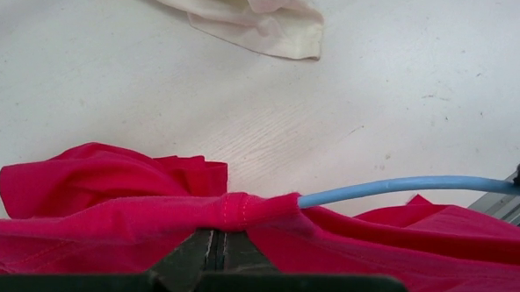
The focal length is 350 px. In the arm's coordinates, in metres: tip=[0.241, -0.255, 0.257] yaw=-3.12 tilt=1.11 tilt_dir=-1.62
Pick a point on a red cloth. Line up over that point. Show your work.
Red cloth: pixel (104, 224)
Where the gripper would land: (224, 216)
Offset right in the image ≈ -0.047 m
Offset up in the image ≈ -0.005 m
Image right, in the arm's axes = (cos(yaw), sin(yaw)) = (cos(-3.12), sin(-3.12)) = (-1.000, -0.022)
Image up, in the arm's axes = (-sin(yaw), cos(yaw)) = (0.022, -1.000)
Move = offset right * image right + offset up * image up = -0.047 * (-1.000, -0.022) + (-0.005) * (0.022, -1.000) = (0.047, 0.006) m
Target = tip + move = (0.241, -0.255) + (0.047, 0.006) = (0.288, -0.249) m
Distance to move = sqrt(0.047^2 + 0.006^2) = 0.047 m
Lined up before the move (within 0.02 m)? 0.047 >= 0.02, so no
